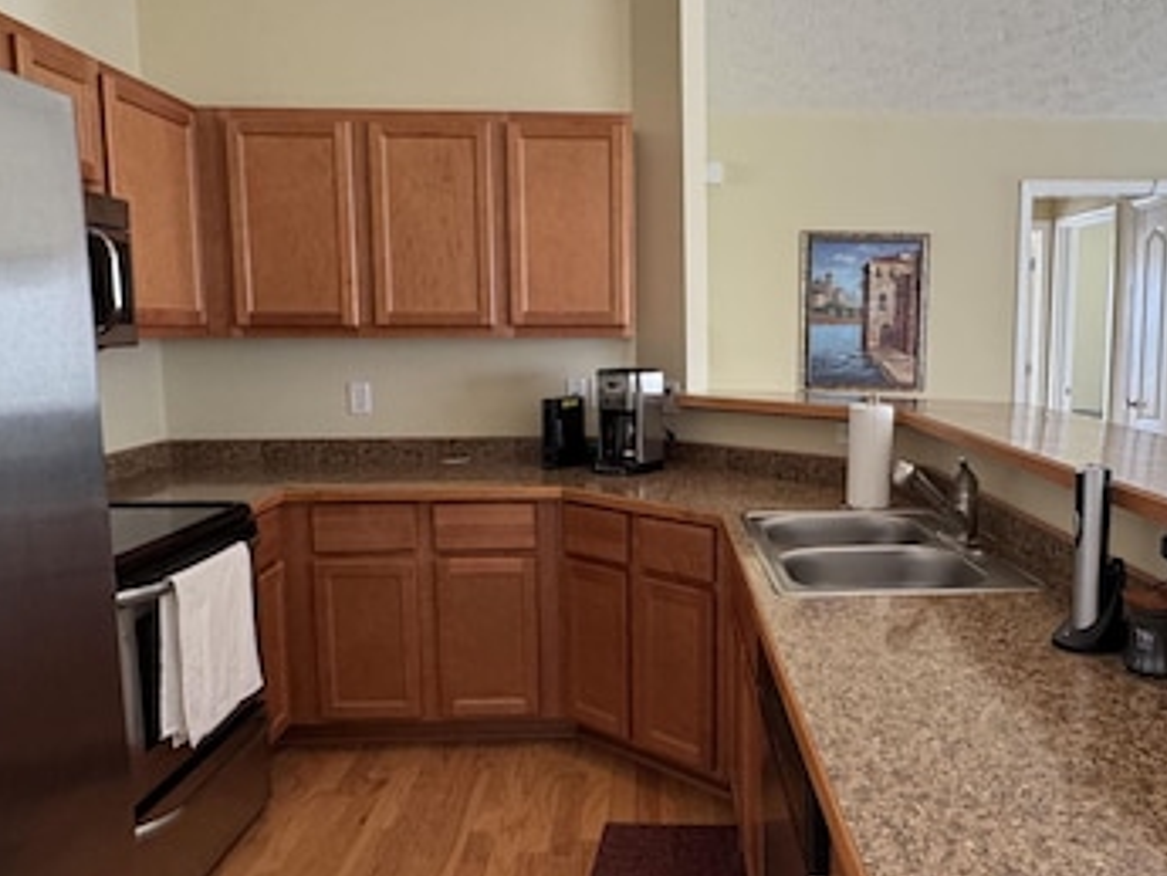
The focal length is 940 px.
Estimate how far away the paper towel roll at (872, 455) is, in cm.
254.1
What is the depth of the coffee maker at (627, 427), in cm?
327.1
